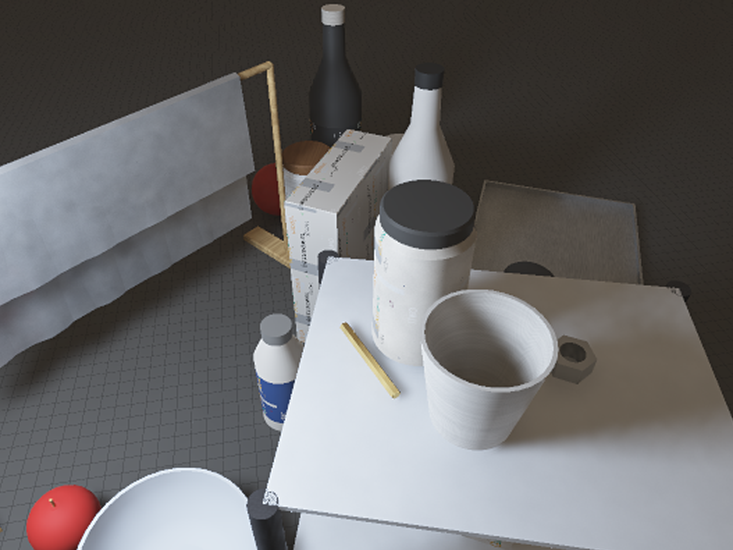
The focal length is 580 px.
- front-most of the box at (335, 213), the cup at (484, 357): the cup
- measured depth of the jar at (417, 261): 394 millimeters
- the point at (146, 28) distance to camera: 1520 millimeters
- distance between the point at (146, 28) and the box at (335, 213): 1255 millimeters
